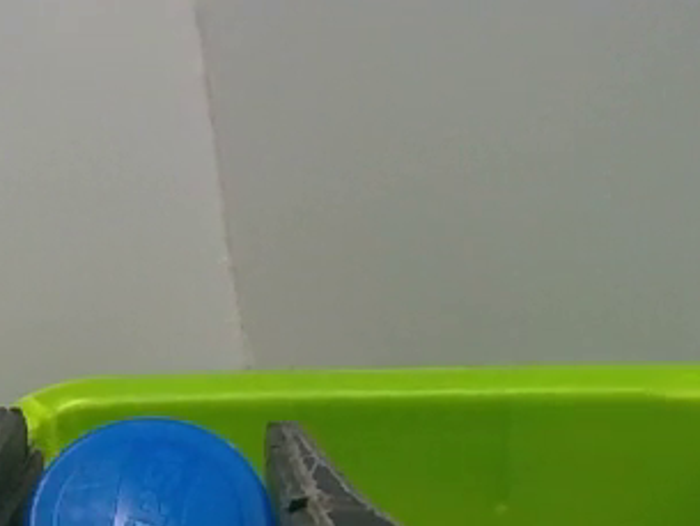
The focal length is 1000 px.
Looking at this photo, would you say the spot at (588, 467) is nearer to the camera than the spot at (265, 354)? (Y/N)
Y
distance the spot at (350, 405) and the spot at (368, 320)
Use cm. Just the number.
18.0
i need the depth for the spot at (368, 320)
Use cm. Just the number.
52.9
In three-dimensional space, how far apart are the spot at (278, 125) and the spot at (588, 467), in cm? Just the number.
23.0
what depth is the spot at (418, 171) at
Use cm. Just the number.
47.0
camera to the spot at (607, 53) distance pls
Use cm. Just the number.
40.1
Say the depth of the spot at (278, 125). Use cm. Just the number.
49.9
